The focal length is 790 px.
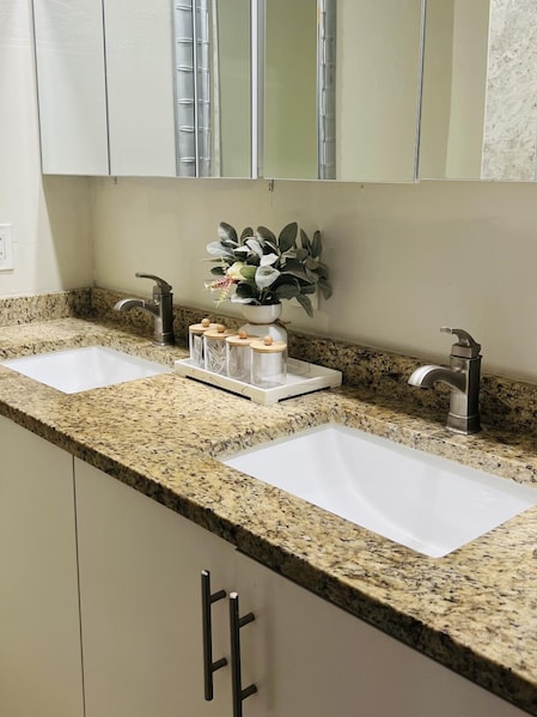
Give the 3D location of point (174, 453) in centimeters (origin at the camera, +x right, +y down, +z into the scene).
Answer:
(-14, 14, 122)

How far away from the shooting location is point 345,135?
50.8 inches

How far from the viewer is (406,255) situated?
1.48 metres

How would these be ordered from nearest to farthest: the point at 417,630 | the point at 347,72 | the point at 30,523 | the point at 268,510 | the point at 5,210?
the point at 417,630
the point at 268,510
the point at 347,72
the point at 30,523
the point at 5,210

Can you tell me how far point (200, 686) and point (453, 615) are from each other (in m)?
0.47

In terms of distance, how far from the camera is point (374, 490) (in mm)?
1357

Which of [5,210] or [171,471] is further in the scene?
[5,210]

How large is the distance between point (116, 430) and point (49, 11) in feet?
4.08

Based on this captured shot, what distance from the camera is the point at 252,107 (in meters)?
1.43

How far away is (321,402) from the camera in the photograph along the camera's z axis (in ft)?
4.85

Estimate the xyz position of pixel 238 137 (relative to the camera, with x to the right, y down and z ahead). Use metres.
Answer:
(-0.06, -0.42, 1.47)

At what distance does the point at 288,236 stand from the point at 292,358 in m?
0.27

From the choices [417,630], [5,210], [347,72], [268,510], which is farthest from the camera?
[5,210]

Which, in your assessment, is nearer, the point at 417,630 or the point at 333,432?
the point at 417,630

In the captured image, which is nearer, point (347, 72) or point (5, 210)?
point (347, 72)

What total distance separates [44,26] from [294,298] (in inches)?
40.8

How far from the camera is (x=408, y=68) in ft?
3.87

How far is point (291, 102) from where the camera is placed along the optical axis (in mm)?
1361

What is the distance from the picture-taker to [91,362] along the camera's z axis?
203 centimetres

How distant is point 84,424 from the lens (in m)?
1.36

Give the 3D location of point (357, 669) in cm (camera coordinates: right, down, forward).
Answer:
(9, 33, 88)

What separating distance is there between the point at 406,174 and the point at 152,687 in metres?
0.87

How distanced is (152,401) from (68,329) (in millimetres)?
735
